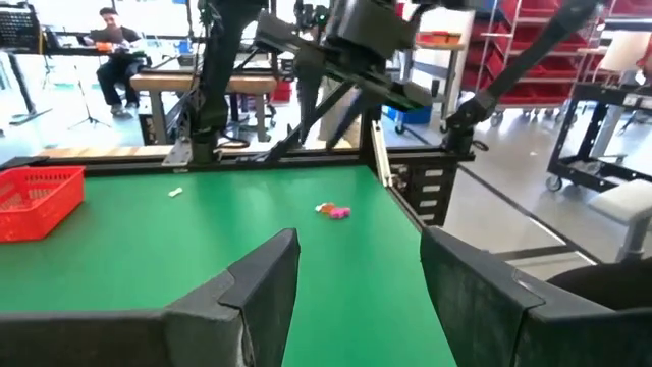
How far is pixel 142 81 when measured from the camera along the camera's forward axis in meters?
1.75

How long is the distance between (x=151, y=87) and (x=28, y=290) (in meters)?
1.67

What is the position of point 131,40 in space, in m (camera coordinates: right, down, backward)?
(-2.088, -1.554, -3.458)

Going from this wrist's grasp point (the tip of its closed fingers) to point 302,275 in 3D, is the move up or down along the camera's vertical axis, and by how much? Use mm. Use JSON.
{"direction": "down", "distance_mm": 94}

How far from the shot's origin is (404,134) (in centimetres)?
376.8

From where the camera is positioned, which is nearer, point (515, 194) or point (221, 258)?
point (221, 258)

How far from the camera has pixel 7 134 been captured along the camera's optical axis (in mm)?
3068

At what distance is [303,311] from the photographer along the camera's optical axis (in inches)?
14.43

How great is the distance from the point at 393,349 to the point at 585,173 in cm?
294.9

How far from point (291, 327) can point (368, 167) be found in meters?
0.49

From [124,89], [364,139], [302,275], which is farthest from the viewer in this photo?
[124,89]

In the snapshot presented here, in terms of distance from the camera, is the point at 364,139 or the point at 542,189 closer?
the point at 364,139

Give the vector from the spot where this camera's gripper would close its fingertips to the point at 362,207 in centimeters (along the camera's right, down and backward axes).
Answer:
(4.9, 1.7, -48.5)

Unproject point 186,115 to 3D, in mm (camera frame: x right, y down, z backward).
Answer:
(-288, -144, -666)

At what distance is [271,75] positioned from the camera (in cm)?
200.1

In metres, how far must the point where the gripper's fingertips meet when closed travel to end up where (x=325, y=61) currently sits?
0.27

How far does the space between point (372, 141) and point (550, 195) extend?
2.63 m

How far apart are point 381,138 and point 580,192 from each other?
2.89 m

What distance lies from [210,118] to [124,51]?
3.52 metres

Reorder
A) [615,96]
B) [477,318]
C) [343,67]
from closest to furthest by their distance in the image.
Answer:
[477,318]
[343,67]
[615,96]

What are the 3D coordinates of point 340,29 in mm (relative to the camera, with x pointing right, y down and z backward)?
(11, -153, -318)

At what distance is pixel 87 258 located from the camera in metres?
0.43

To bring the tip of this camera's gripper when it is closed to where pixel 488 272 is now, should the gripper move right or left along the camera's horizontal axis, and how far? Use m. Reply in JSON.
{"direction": "right", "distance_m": 0.025}

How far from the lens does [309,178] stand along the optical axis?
2.287ft

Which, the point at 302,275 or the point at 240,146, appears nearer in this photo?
the point at 302,275

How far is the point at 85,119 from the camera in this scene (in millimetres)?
3488

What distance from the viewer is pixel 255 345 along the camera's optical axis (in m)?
0.07
